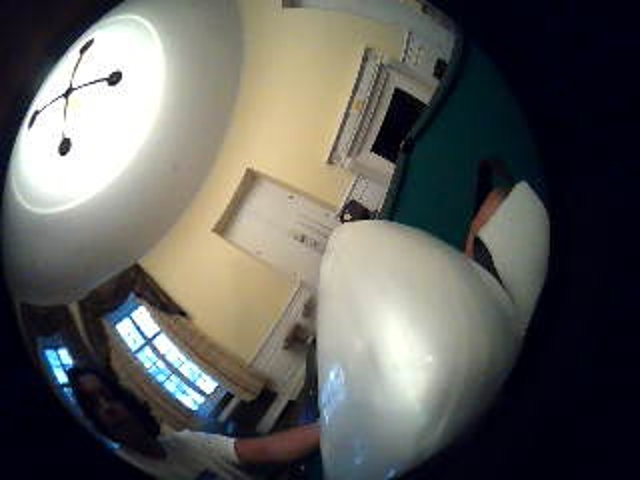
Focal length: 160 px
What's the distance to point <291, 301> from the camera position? 223 cm
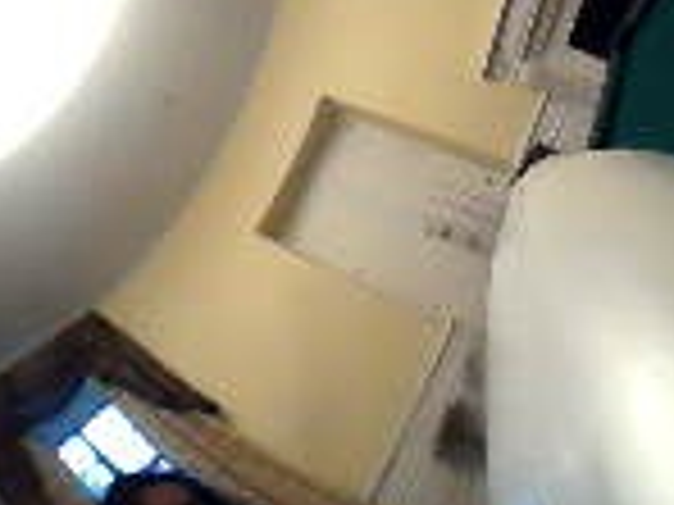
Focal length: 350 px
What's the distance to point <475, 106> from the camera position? 258 cm
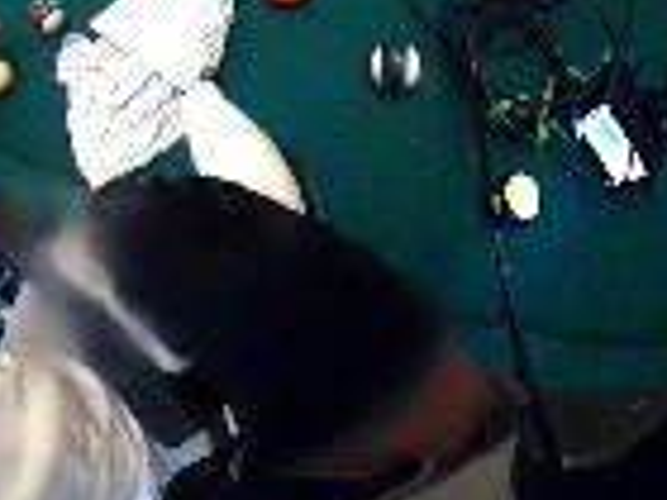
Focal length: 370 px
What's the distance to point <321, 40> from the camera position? 40 cm
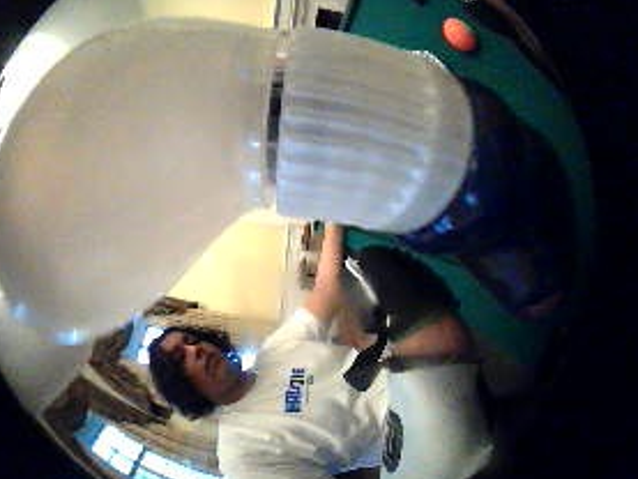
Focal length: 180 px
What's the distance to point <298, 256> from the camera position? 273 cm
